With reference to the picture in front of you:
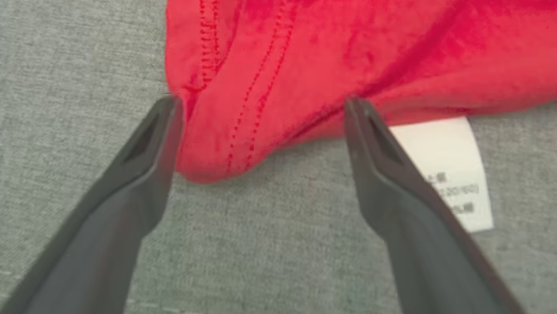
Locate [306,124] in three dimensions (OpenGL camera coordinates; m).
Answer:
(0.008, 0.009, -0.113)

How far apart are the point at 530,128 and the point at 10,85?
0.158 metres

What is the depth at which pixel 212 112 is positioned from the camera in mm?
110

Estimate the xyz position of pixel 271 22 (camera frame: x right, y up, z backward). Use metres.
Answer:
(-0.002, 0.041, -0.120)

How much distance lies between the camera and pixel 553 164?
11.8 cm

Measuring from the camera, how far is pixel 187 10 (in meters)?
0.124

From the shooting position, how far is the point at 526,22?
0.121 meters

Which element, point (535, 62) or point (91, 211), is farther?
point (535, 62)

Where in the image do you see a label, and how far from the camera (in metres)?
[451, 168], 0.114 metres

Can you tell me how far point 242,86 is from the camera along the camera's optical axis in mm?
112

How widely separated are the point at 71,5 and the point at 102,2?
0.037ft

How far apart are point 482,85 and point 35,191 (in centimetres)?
13.0

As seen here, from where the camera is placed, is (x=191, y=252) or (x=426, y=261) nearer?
(x=426, y=261)

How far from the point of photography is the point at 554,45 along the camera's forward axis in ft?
0.386

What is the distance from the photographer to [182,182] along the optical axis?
11.4 centimetres

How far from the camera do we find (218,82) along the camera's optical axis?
0.114m

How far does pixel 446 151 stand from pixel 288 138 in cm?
4.3
